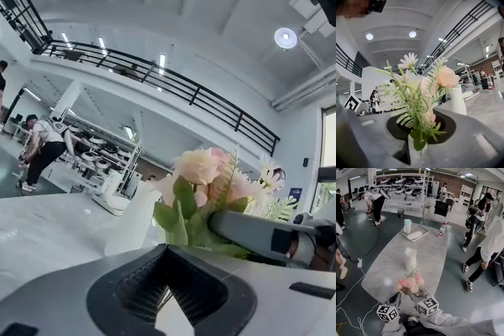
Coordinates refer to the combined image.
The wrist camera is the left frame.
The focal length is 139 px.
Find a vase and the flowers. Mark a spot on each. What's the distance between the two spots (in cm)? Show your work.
Vase: at (132, 223), depth ≈ 35.2 cm
Flowers: at (201, 176), depth ≈ 13.2 cm
Difference in the image plane ≈ 17.0 cm
Depth difference = 35.2 - 13.2 = 22.0 cm
Total distance = √(difference in the image plane² + depth difference²) = √(17.0² + 22.0²) = 27.8 cm
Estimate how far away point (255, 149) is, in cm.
296.2
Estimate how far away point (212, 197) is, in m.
0.15
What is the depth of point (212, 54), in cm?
323.2
